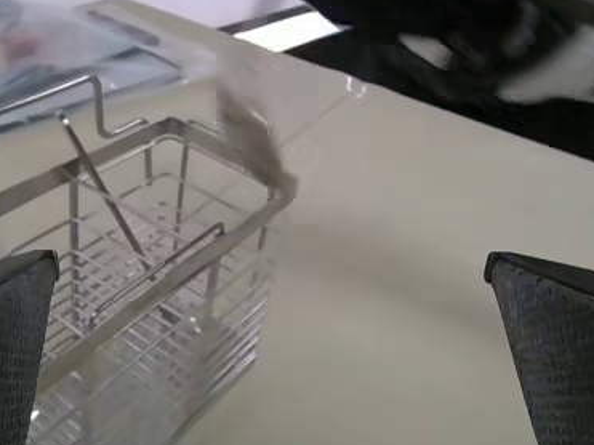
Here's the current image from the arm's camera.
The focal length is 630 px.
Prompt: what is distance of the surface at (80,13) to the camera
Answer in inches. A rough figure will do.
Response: I'd say 30in.

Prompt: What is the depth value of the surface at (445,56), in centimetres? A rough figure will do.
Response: Looks like 22cm.

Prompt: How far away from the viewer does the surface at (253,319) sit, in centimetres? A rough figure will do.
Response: Depth: 35cm.

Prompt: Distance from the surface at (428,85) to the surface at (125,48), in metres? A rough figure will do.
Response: I get 0.55m.

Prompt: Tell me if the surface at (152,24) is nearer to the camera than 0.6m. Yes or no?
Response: No

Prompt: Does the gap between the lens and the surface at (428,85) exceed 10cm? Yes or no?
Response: Yes

